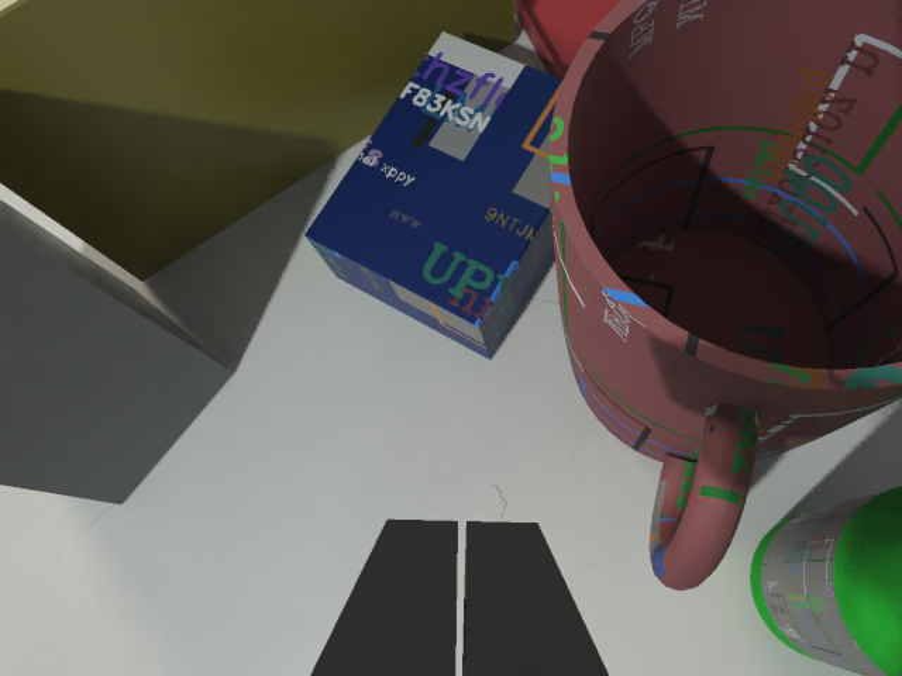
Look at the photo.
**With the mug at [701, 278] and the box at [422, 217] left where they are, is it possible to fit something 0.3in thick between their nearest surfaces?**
yes

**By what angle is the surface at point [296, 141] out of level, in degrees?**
90 degrees

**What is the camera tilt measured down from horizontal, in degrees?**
70 degrees

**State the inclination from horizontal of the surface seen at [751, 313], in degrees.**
0 degrees

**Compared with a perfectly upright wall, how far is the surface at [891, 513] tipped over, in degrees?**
18 degrees

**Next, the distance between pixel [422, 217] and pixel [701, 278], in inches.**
3.8in

